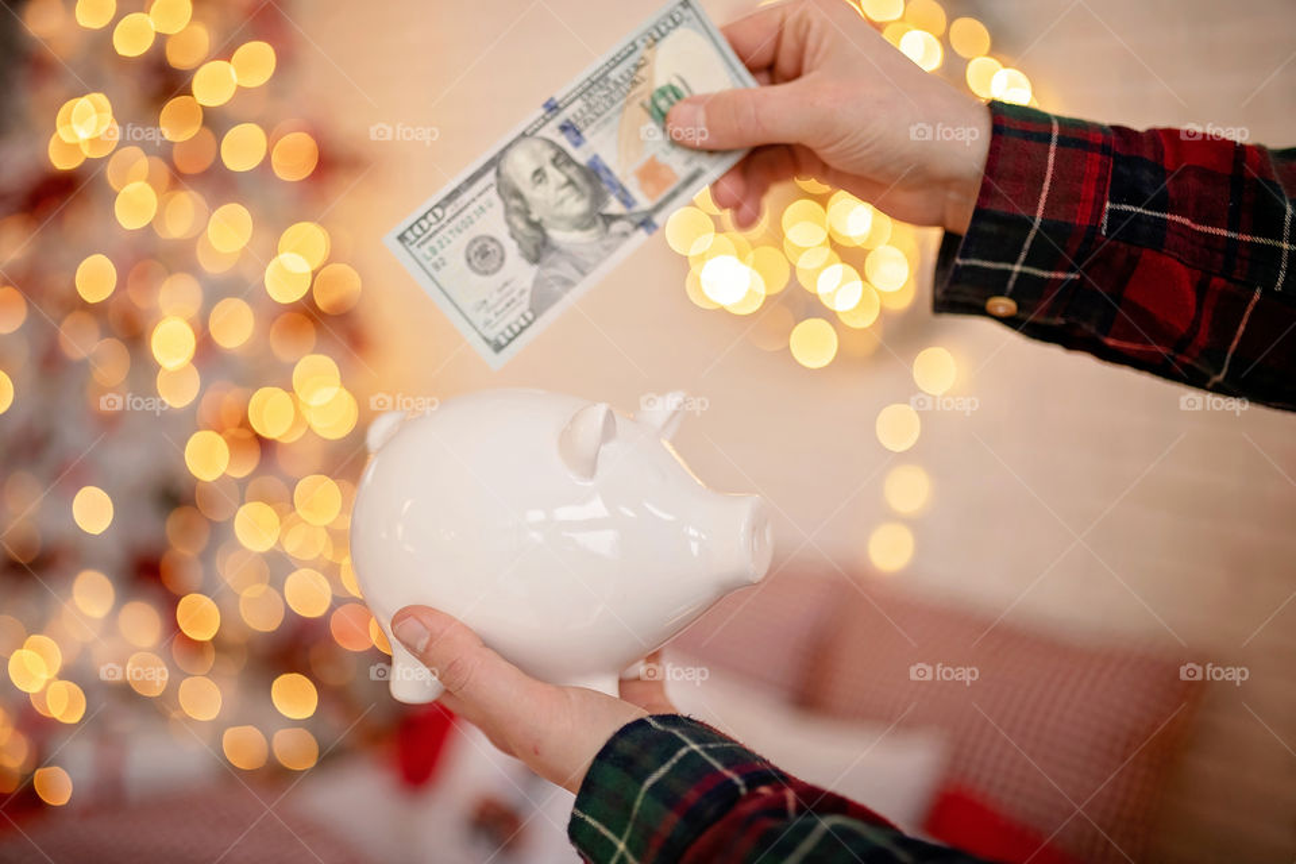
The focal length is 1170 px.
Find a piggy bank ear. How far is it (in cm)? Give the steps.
Pixel: (586, 439)
Endpoints: (571, 474), (602, 402)
Apparent size = √((602 − 571)² + (474 − 402)²) = 78 px
True size ≈ 3.0 cm
Depth = focal length × true size / apparent size = 1170 × 3.0 / 78 = 45.0 cm
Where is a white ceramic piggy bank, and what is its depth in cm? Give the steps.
Pixel: (546, 532)
Endpoints: (355, 516), (768, 552)
Apparent size = √((768 − 355)² + (552 − 516)²) = 415 px
True size ≈ 16.6 cm
Depth = focal length × true size / apparent size = 1170 × 16.6 / 415 = 46.8 cm
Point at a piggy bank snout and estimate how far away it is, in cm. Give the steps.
Pixel: (752, 543)
Endpoints: (747, 583), (756, 496)
Apparent size = √((756 − 747)² + (583 − 496)²) = 87 px
True size ≈ 3.6 cm
Depth = focal length × true size / apparent size = 1170 × 3.6 / 87 = 48.4 cm
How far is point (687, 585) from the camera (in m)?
0.47
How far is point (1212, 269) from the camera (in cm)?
55.7
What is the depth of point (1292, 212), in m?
0.55
